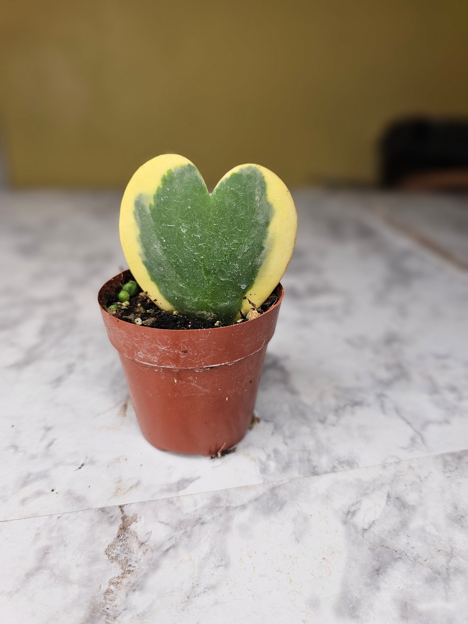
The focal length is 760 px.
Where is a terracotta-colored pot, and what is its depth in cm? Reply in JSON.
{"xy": [191, 377], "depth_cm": 25.6}
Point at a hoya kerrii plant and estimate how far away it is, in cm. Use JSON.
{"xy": [205, 238], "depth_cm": 25.6}
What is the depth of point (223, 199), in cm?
25.2
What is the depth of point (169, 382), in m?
0.258
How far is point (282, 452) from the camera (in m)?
0.277
